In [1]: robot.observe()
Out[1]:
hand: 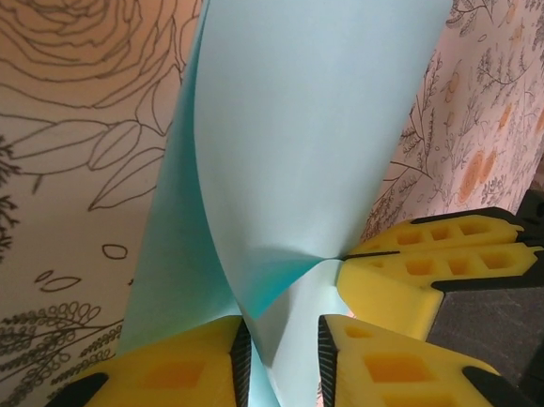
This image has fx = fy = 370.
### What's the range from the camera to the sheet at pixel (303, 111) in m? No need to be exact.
approx. 0.09 m

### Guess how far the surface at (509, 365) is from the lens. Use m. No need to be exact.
approx. 0.11 m

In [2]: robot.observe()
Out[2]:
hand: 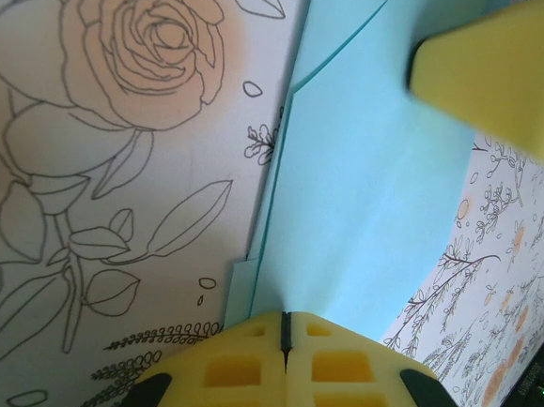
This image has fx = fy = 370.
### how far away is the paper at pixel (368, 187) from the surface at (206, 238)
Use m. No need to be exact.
approx. 0.05 m

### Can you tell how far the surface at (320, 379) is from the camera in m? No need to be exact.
approx. 0.07 m

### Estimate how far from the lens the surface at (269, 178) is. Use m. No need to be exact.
approx. 0.08 m

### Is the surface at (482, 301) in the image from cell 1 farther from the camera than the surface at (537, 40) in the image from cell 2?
yes

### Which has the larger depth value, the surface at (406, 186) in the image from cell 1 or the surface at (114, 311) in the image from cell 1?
the surface at (406, 186) in the image from cell 1

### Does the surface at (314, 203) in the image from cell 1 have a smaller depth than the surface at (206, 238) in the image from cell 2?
no

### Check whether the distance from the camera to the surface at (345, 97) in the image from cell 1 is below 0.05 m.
no

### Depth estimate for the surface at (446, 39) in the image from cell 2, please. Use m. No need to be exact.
approx. 0.09 m

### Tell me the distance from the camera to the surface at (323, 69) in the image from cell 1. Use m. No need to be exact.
approx. 0.09 m

